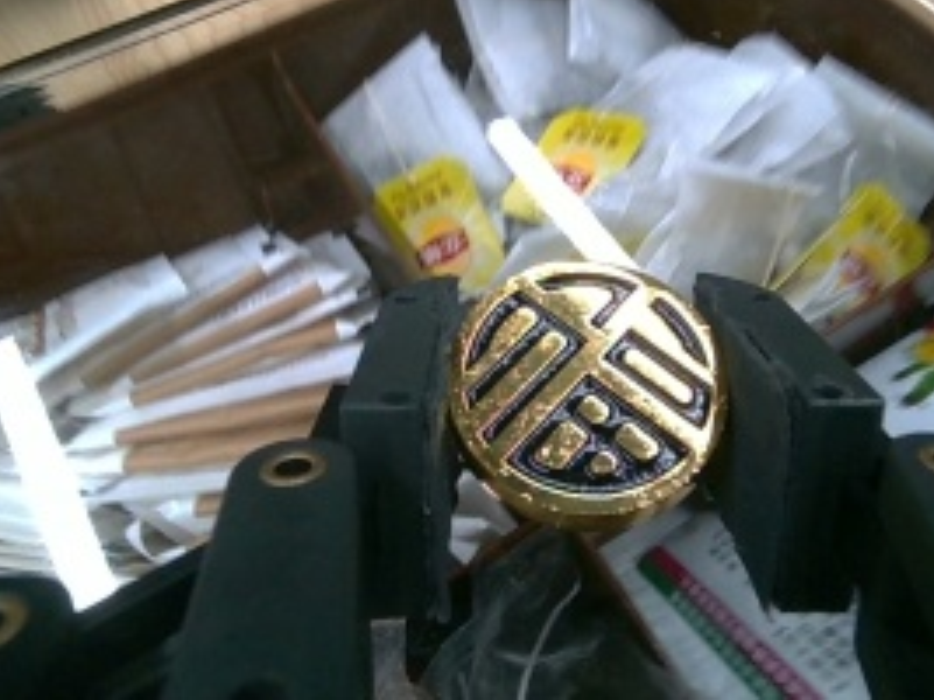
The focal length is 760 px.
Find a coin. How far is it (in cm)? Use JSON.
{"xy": [585, 393], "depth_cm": 8.8}
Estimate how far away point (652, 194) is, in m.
0.155
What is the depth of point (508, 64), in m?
0.189
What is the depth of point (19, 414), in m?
0.153
